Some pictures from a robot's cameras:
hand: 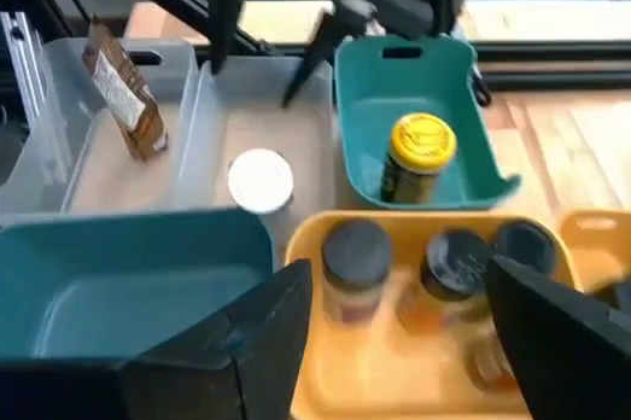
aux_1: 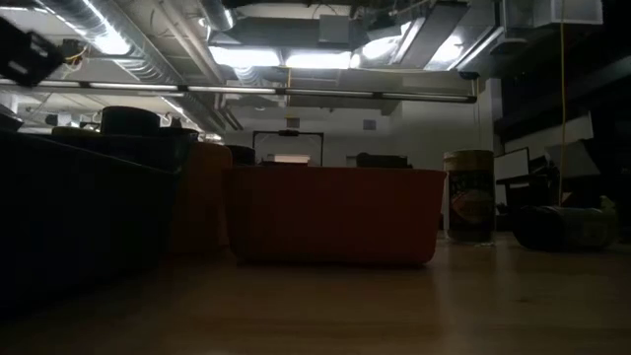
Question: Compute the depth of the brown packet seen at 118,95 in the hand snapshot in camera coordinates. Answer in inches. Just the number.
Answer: 13.3

